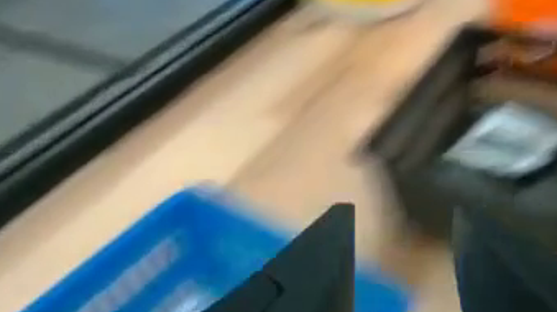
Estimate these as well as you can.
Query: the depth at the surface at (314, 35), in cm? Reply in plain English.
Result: Measured from the camera, the surface at (314, 35) is 46.2cm away.
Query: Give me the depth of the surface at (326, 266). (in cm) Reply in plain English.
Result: From the viewpoint of this photo, the surface at (326, 266) is 7.6cm away.
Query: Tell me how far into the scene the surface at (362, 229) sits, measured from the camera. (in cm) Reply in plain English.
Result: From where the picture was taken, the surface at (362, 229) is about 28.4cm away.
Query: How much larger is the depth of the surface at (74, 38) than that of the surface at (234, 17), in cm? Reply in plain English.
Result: From the viewpoint, the surface at (74, 38) is farther than the surface at (234, 17) by approximately 215.8cm.
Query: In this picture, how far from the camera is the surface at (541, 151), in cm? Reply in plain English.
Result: Relative to the camera, the surface at (541, 151) sits at a depth of 29.2cm.
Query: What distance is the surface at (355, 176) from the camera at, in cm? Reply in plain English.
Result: Relative to the camera, the surface at (355, 176) sits at a depth of 31.6cm.
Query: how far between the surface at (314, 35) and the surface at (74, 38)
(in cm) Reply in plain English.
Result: A string stretched from the surface at (314, 35) to the surface at (74, 38) would measure 241.6cm.
